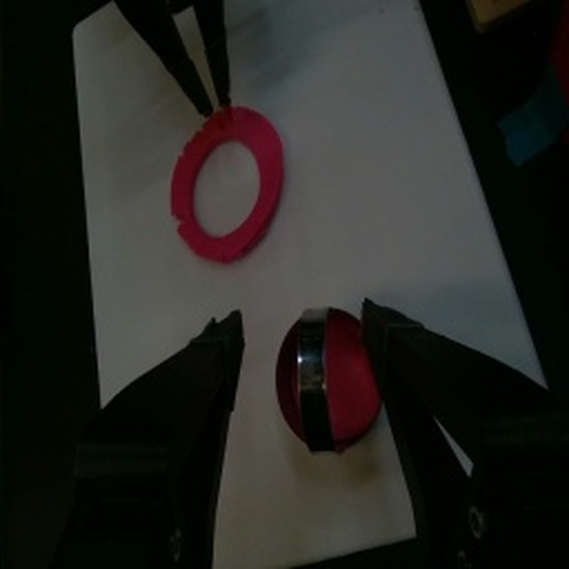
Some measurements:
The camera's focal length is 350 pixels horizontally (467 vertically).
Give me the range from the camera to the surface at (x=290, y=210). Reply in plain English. I'd estimate 0.232 m.
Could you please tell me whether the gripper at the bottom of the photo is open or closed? The gripper is open, with its two dark fingers apart.
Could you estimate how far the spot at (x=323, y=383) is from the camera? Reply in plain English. I'd say 0.157 m.
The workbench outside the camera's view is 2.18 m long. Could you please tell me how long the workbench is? The workbench is 2.18 m long.
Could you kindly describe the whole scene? In dim light, a white board lies on a dark surface with a pinkish-red ring and a red round object with a shiny band on it. Two dark gripper fingers reach in from the bottom on either side of the round object, while a pair of slim dark tips touches the ring near the top. Part of a blue item and something red can be seen at the right edge.
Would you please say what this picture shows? A dimly lit view shows dark gripper fingers around a red round object with a shiny metallic band, on a white board that also holds a pinkish-red ring.
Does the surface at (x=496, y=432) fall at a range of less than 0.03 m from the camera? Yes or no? no
